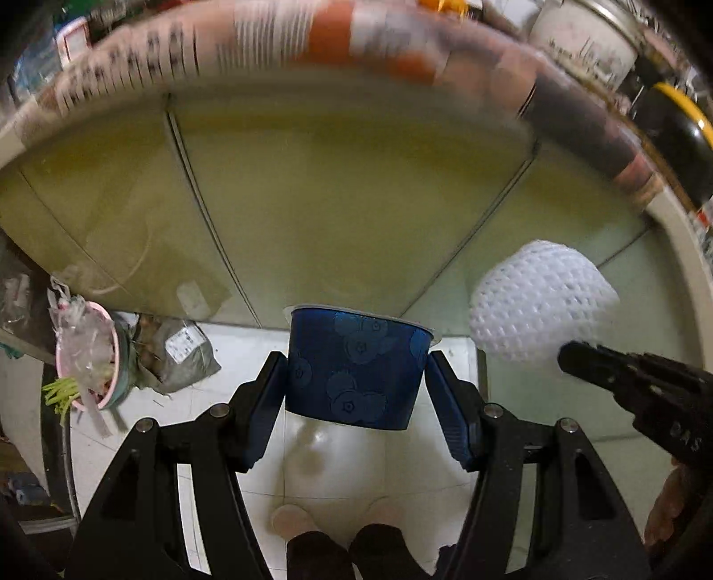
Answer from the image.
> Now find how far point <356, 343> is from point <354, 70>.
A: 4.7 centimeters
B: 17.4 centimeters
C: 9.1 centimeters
B
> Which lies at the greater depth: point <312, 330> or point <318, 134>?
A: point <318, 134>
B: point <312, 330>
A
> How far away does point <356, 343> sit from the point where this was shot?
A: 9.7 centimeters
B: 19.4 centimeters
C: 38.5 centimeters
A
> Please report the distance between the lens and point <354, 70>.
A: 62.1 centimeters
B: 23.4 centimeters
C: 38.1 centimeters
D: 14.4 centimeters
D
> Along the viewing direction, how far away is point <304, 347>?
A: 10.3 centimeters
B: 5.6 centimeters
A
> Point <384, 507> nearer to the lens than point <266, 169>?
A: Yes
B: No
B
